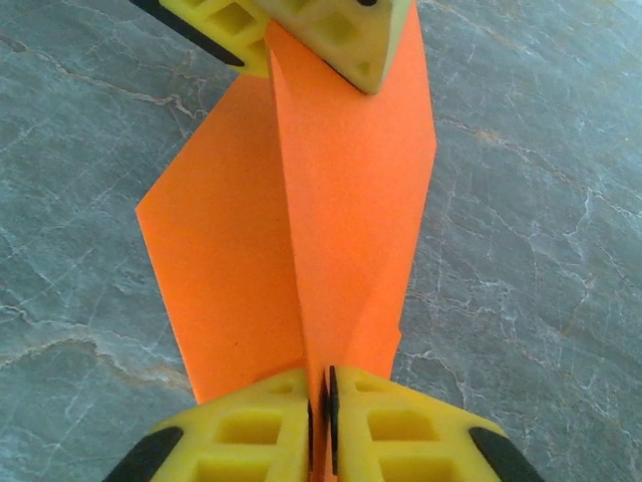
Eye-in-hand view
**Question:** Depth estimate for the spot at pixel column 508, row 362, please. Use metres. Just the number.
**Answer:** 0.14

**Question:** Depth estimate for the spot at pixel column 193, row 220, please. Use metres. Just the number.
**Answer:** 0.13

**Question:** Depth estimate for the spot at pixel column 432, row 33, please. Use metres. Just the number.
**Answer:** 0.23

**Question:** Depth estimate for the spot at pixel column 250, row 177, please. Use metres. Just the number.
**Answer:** 0.14

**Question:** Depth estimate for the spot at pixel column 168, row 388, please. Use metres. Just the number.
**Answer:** 0.11

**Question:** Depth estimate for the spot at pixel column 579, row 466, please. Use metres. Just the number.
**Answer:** 0.13

